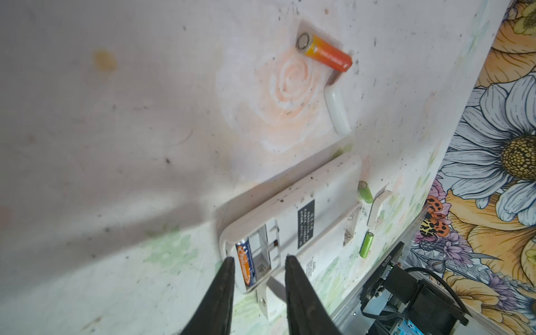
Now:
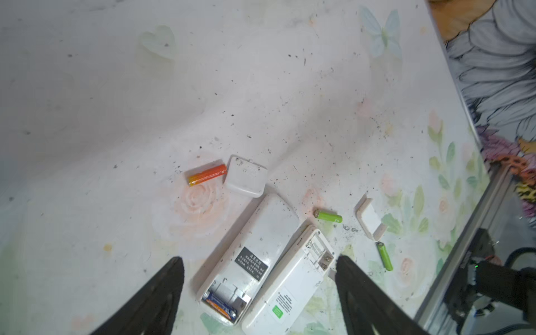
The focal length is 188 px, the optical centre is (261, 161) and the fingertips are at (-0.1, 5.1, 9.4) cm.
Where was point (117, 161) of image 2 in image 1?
out of view
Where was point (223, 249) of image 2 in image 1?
[282, 184]
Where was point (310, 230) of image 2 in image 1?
[356, 205]
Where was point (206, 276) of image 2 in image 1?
[247, 210]
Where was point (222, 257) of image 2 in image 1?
[281, 196]
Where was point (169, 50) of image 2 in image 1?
out of view
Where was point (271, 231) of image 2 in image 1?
[338, 197]
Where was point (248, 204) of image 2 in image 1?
[336, 141]
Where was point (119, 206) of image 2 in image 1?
out of view
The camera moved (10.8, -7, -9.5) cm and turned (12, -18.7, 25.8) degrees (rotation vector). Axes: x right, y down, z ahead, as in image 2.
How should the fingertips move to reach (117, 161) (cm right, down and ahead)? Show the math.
Match in image 1: out of view, so can't triangulate
Depth ≈ 18.0 cm
Right of the camera = (x − centre x) × depth ÷ focal length = (117 − 261) × 18.0 ÷ 188 = -13.8 cm
Down from the camera = (y − centre y) × depth ÷ focal length = (161 − 161) × 18.0 ÷ 188 = 0.0 cm
From the fingertips = (right, down, depth) − fingertips = (-13.8, 0.0, 18.0) − (-0.1, 5.1, 9.4) = (-13.7, -5.1, 8.6) cm
Would the fingertips close on that exact spot? no
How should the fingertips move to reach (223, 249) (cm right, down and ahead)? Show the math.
Match in image 1: (282, 184)
Lens distortion: small
With the camera's turn undone = (282, 184) rotated by (-12, 18.7, -25.8) degrees = (369, 201)
Parallax in x = 369 − 223 = 146 px
Pixels from centre = 369 − 261 = 108 px
Depth = (focal length × move right − pixels from centre × move ahead) ÷ parallax = (188 × 10.8 − 108 × (-9.5)) ÷ 146 = (2030.4 − (-1026)) ÷ 146 = 3056.4 ÷ 146 = 20.9 cm
Right of the camera ≈ -4.3 cm
Down from the camera ≈ 9.2 cm
From the fingertips = (right, down, depth) − fingertips = (-4.3, 9.2, 20.9) − (-0.1, 5.1, 9.4) = (-4.2, 4.1, 11.5) cm
Would the fingertips close on that exact spot? no
